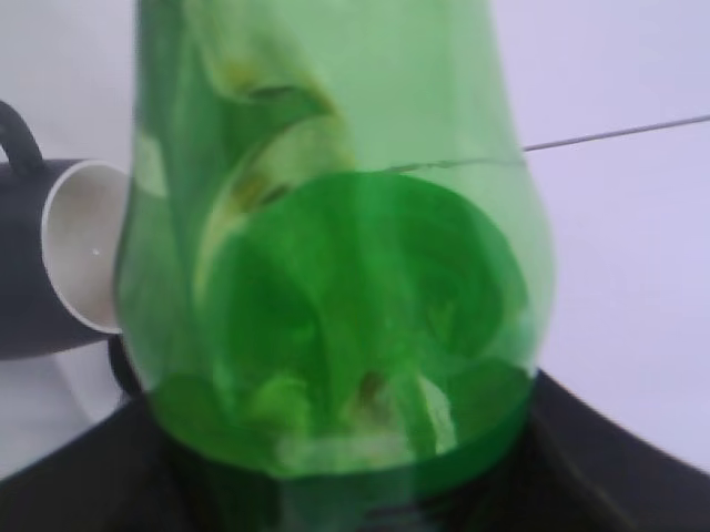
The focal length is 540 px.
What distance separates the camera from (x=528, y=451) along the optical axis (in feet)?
0.250

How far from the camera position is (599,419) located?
7.8cm

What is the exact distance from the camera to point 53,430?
333 millimetres

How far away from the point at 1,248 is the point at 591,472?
215 millimetres

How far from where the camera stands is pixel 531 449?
0.075 metres

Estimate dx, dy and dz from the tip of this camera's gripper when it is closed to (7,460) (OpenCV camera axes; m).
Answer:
(-0.194, 0.094, 0.183)

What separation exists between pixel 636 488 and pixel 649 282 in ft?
1.346

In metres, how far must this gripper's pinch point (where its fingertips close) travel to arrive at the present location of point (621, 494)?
0.068

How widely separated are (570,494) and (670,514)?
1.0 centimetres

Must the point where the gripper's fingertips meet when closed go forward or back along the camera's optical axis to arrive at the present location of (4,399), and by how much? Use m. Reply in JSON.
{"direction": "forward", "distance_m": 0.188}

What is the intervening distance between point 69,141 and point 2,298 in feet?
0.632

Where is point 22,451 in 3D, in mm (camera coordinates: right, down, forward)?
(-191, 118, 313)

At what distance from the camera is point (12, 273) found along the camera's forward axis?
207 mm

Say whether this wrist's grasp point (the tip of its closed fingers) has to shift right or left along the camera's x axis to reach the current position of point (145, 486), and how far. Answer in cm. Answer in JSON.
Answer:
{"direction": "left", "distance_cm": 2.4}

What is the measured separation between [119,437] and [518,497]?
2.28 inches

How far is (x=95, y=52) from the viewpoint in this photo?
0.404 m

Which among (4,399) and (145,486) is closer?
(145,486)

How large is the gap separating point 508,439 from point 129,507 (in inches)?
2.16

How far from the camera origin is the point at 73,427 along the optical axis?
346 millimetres

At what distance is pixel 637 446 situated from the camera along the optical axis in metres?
0.072

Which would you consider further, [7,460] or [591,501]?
[7,460]

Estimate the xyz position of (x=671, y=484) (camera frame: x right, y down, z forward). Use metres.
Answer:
(0.035, 0.027, 0.062)

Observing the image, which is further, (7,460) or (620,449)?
(7,460)

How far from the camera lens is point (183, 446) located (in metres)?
0.081

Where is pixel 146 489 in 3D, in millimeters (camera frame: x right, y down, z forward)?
(-25, 29, 66)
